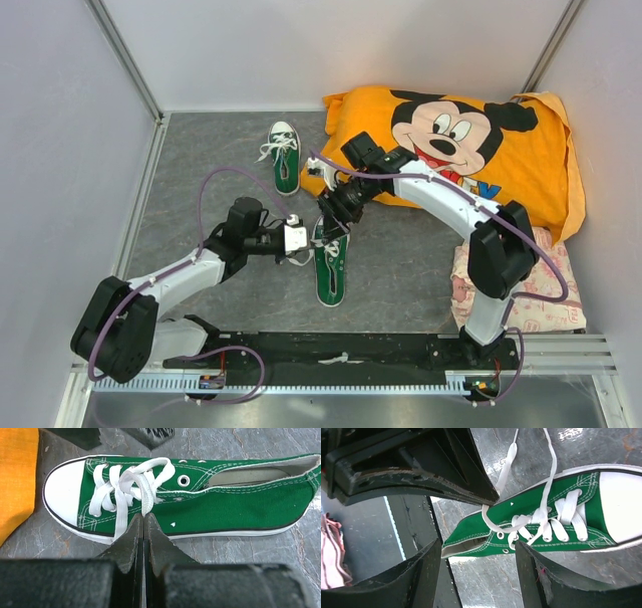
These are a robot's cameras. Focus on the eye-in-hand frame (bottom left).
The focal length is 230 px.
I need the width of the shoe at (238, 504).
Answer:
6.9 centimeters.
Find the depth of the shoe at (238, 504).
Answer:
18.7 centimeters.
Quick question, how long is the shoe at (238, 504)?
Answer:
24.6 centimeters.
